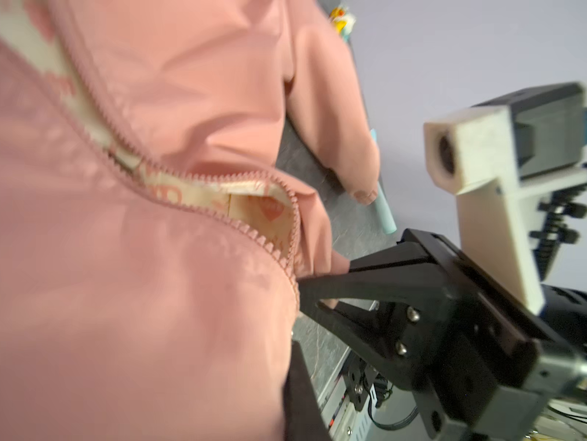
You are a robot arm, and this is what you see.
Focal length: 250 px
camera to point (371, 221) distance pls Looks like 516mm.
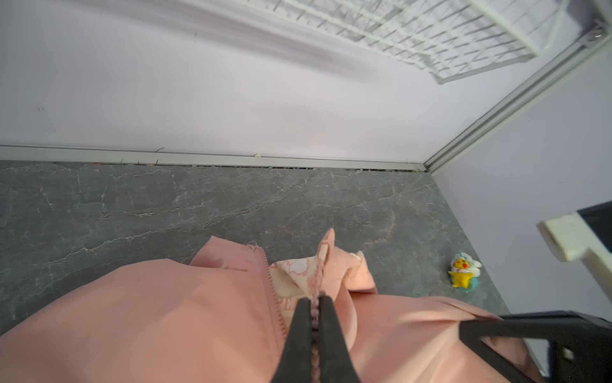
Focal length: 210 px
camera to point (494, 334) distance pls Looks like 168mm.
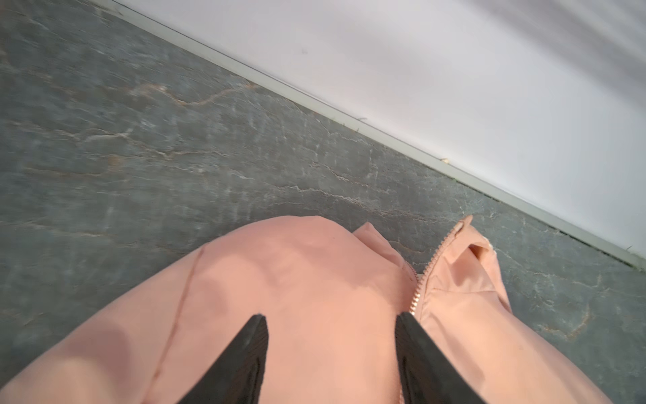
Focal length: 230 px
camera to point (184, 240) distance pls Looks like 229mm.
